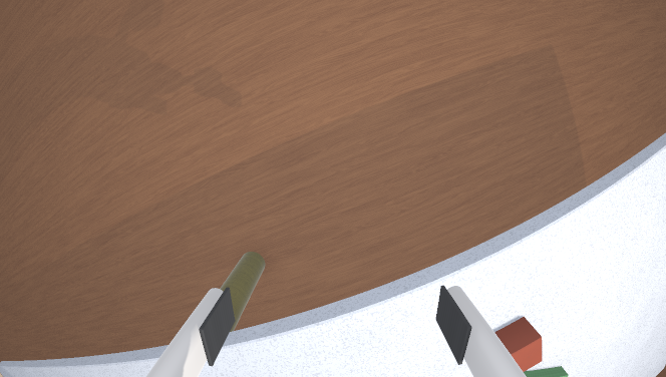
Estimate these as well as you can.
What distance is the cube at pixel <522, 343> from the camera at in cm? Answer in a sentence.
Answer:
I'd say 22.7 centimetres.
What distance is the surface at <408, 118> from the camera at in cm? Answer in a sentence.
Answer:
I'd say 93.6 centimetres.
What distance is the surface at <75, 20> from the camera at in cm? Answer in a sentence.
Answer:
I'd say 84.4 centimetres.
